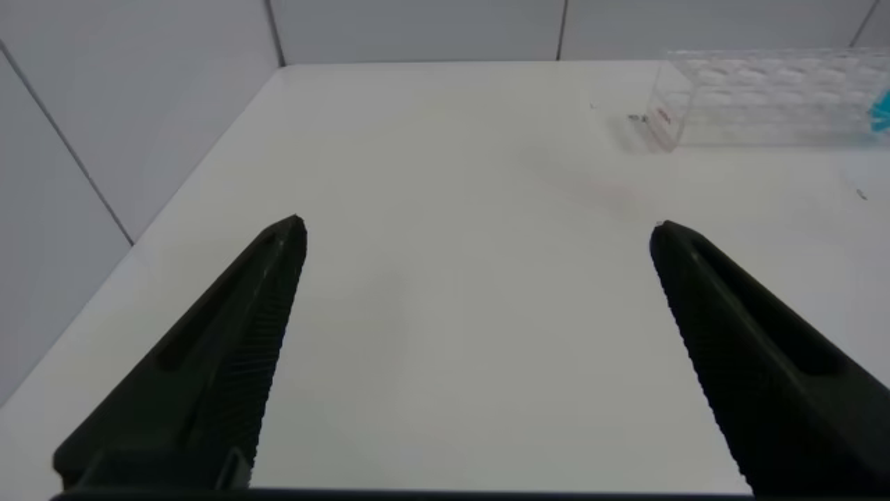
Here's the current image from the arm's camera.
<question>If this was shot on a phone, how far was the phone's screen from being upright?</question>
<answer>about 43 degrees</answer>
